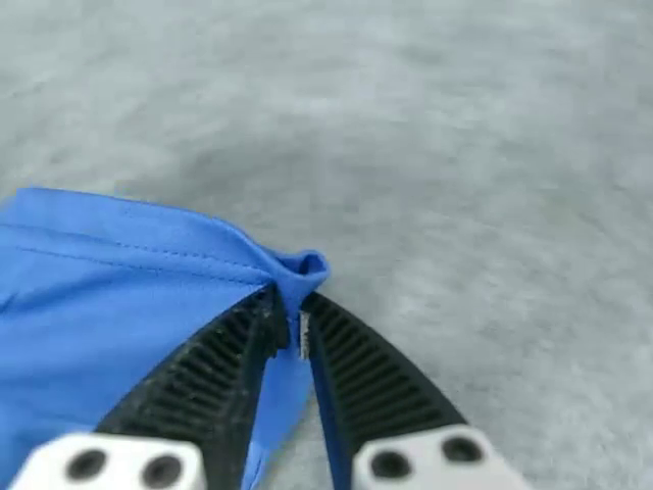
(1) Depth reading at point column 398, row 288? No need to be exact.
Solution: 21 cm
(2) In this image, which is closer: point column 206, row 165 or point column 216, row 336?
Solution: point column 216, row 336
(3) depth from camera for point column 587, row 368
No need to be exact.
Solution: 24 cm
